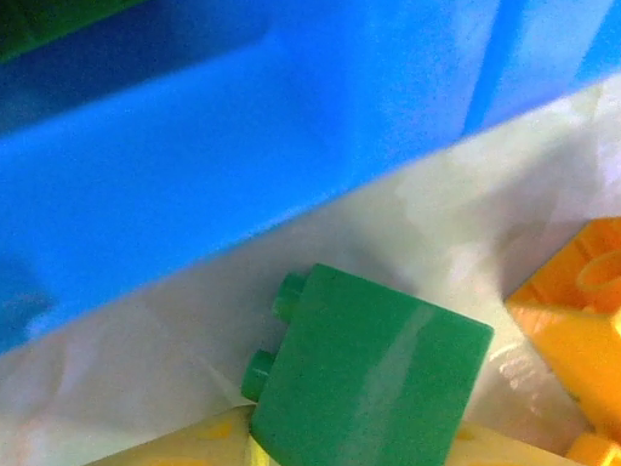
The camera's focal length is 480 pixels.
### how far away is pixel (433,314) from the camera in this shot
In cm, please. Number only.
7.0

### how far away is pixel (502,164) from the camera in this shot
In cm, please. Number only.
10.7

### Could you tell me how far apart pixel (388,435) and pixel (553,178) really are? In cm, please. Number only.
7.5

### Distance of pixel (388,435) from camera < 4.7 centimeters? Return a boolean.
false

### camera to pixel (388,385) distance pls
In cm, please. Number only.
6.8

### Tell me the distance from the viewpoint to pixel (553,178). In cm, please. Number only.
10.9

